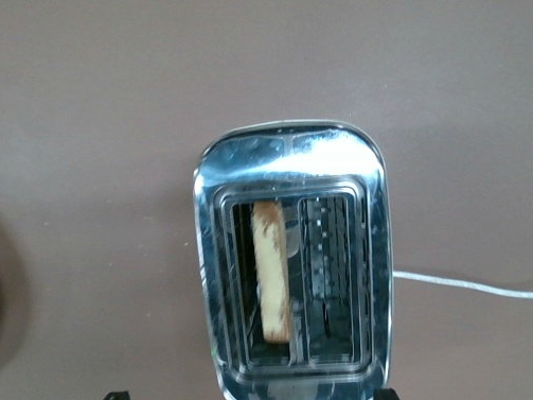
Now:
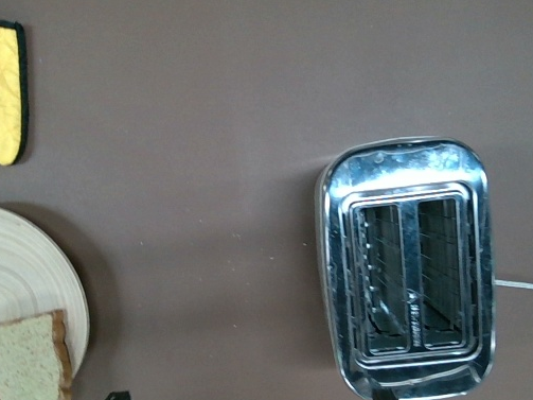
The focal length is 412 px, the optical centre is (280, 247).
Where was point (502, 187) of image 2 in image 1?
[442, 173]
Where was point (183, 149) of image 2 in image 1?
[86, 119]
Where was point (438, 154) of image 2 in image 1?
[325, 142]
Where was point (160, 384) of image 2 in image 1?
[74, 370]
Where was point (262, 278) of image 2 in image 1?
[176, 265]
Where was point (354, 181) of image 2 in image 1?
[226, 172]
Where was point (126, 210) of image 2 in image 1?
[28, 186]
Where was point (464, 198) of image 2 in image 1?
[356, 196]
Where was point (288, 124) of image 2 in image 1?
[202, 94]
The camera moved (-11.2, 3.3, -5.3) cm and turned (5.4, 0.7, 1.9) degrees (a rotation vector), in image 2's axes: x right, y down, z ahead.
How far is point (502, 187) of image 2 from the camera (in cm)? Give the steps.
In image 1: (442, 173)
Lens distortion: small
With the camera's turn undone = (442, 173) rotated by (-5.4, -0.7, -1.9) degrees = (432, 208)
Disparity in x = 432 - 502 = -70 px
Pixels from centre = 432 - 280 = 152 px
Depth = (focal length * move right - pixels from centre * move ahead) / disparity = (412 * (-11.2) - 152 * (-5.3)) / (-70) = (-4614.4 - (-805.6)) / (-70) = -3808.8 / (-70) = 54.4 cm
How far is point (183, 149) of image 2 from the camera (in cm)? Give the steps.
In image 1: (86, 119)
Lens distortion: small
With the camera's turn undone = (86, 119) rotated by (-5.4, -0.7, -1.9) degrees = (81, 166)
Disparity in x = 81 - 183 = -102 px
Pixels from centre = 81 - 280 = -199 px
Depth = (focal length * move right - pixels from centre * move ahead) / disparity = (412 * (-11.2) - (-199) * (-5.3)) / (-102) = (-4614.4 - 1054.7) / (-102) = -5669.1 / (-102) = 55.6 cm
